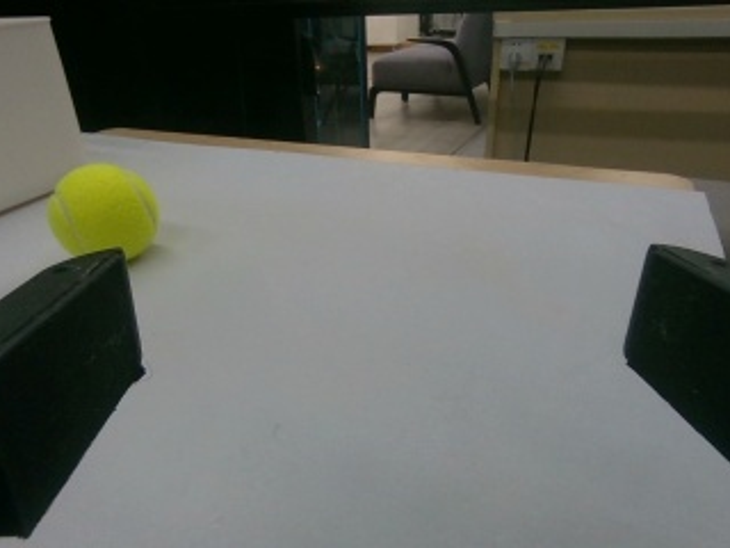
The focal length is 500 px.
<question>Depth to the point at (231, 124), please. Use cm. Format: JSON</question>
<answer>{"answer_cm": 154.7}</answer>
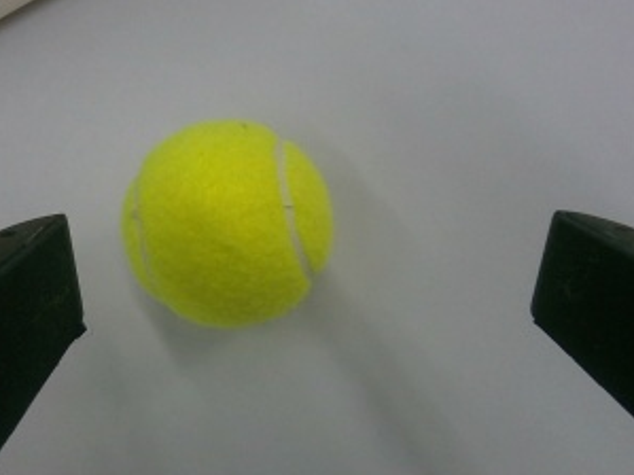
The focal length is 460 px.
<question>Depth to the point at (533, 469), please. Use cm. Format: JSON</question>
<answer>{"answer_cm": 16.4}</answer>
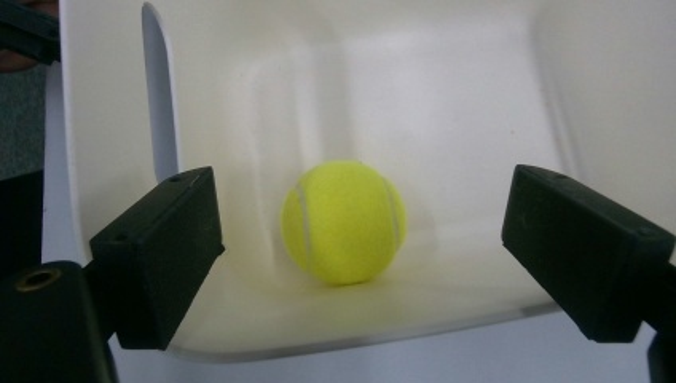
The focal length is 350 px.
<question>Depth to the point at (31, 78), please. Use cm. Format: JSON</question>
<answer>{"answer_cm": 102.8}</answer>
